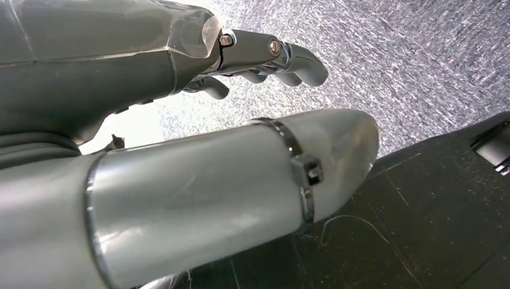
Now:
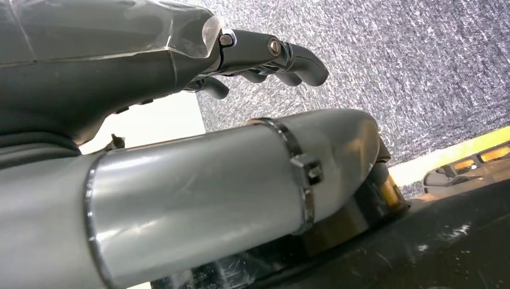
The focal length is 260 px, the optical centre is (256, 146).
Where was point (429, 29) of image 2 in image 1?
[370, 96]
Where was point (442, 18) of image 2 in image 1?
[376, 87]
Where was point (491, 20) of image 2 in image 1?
[412, 83]
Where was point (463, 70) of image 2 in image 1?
[407, 123]
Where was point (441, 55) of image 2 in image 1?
[386, 114]
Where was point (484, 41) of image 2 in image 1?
[413, 98]
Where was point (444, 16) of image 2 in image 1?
[378, 85]
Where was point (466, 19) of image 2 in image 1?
[395, 85]
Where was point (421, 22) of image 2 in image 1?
[362, 92]
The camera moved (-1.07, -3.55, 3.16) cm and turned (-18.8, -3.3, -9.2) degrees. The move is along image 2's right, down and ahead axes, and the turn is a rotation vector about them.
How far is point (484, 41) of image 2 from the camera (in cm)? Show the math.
Same point in image 1: (413, 98)
Lens distortion: small
Without the rotation = (413, 98) rotated by (18.8, 3.3, 9.2) degrees = (467, 30)
Shift in x = 467 - 484 = -17 px
Pixels from centre = 467 - 256 = 211 px
Depth = (focal length * move right - pixels from centre * move ahead) / shift = (260 * (-1.07) - 211 * 3.16) / (-17) = (-278.2 - 666.76) / (-17) = -944.96 / (-17) = 55.6 cm
